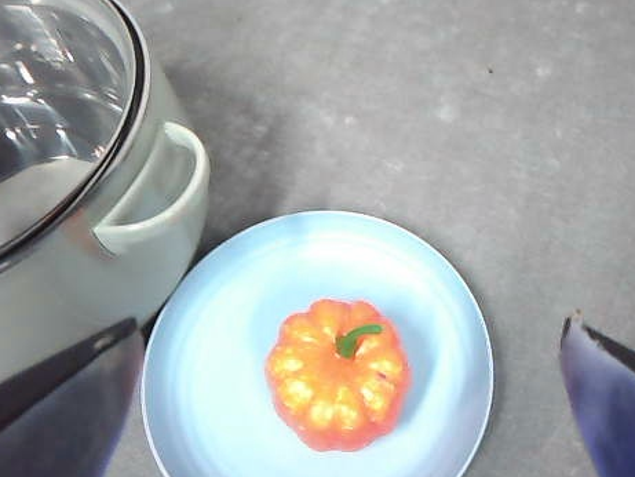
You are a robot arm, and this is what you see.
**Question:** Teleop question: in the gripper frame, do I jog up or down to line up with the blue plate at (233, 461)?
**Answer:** down

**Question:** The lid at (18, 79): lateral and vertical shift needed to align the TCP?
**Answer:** left 22.3 centimeters / up 0.6 centimeters

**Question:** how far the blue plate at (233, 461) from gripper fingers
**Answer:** approx. 25.4 centimeters

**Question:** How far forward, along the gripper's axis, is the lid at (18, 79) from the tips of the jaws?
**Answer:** approx. 30.8 centimeters

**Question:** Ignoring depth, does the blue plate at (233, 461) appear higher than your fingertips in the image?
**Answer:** no

